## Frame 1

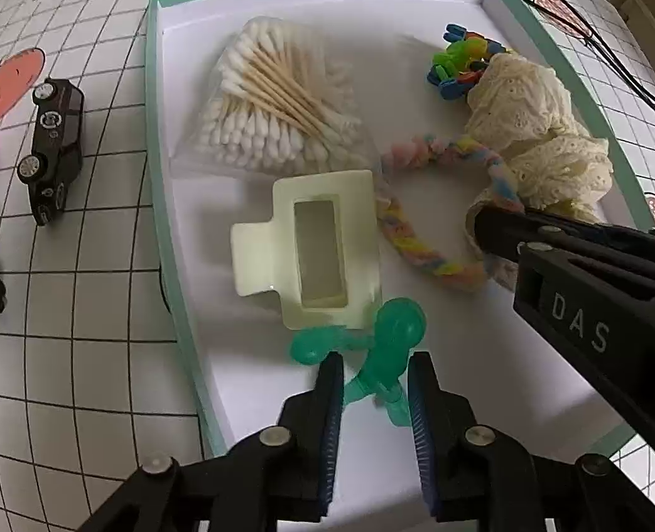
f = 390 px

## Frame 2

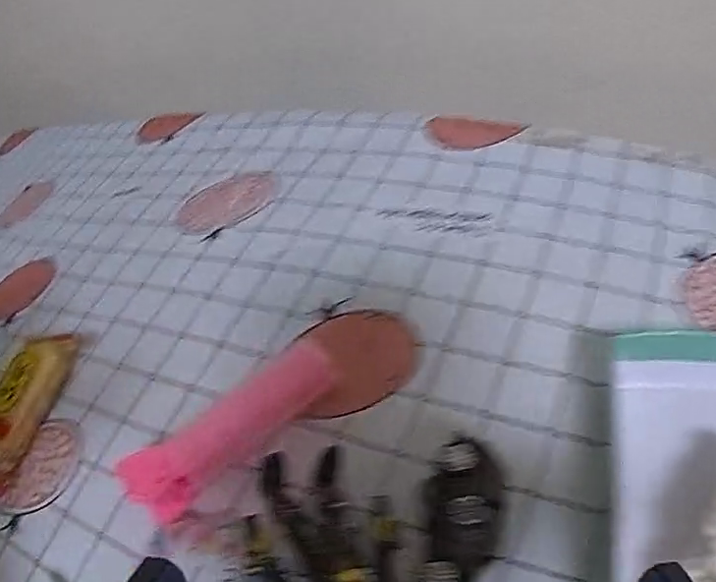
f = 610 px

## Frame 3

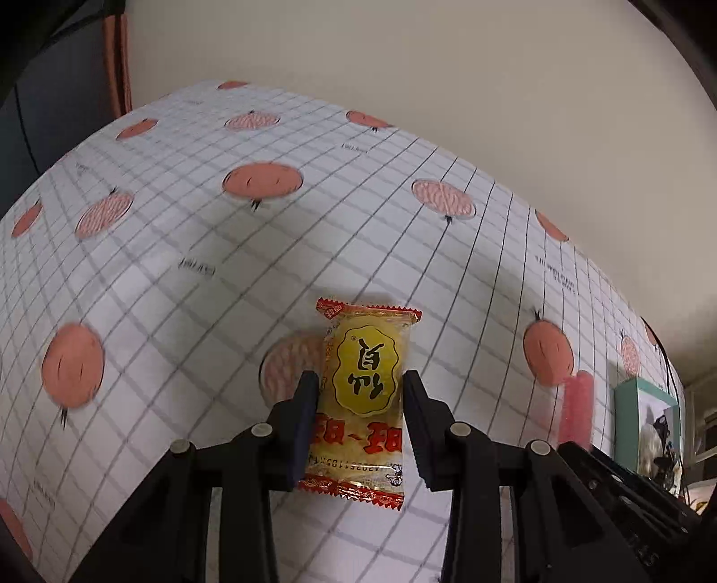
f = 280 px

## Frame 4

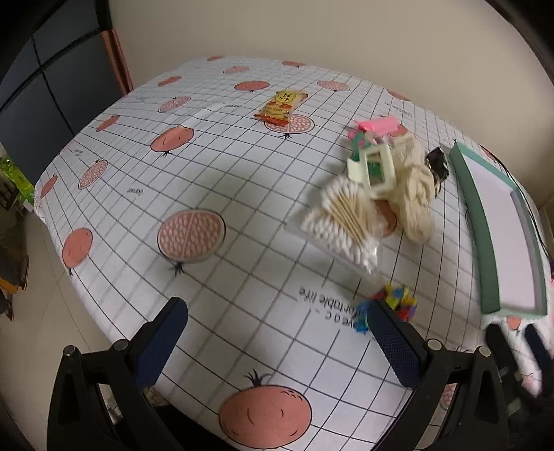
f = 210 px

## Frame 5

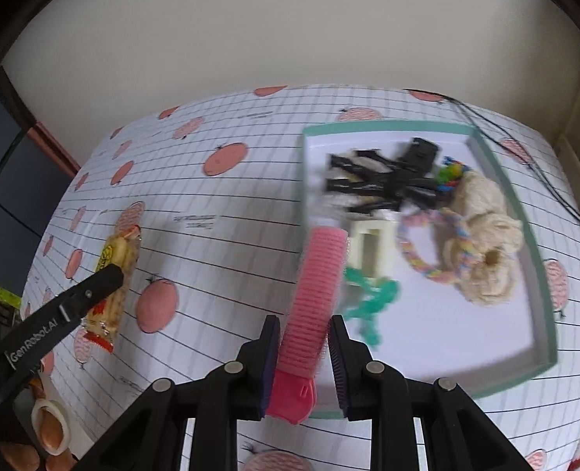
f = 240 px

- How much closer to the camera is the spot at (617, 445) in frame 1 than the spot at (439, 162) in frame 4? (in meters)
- 0.099 meters
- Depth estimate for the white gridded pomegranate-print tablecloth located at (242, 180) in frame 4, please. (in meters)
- 0.227 meters
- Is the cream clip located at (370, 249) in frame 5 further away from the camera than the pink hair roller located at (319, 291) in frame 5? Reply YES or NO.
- YES
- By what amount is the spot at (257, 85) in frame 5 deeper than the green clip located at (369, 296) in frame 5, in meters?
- 0.287 meters
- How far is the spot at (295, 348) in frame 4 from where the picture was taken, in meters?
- 0.150 meters
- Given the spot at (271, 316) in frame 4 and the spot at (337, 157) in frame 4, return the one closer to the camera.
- The spot at (271, 316) in frame 4
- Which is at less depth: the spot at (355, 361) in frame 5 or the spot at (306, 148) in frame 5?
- The spot at (355, 361) in frame 5
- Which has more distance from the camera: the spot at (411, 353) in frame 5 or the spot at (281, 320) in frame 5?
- The spot at (281, 320) in frame 5
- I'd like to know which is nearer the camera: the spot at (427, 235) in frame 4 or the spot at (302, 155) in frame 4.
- The spot at (427, 235) in frame 4
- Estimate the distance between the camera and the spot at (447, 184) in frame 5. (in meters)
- 0.198 meters
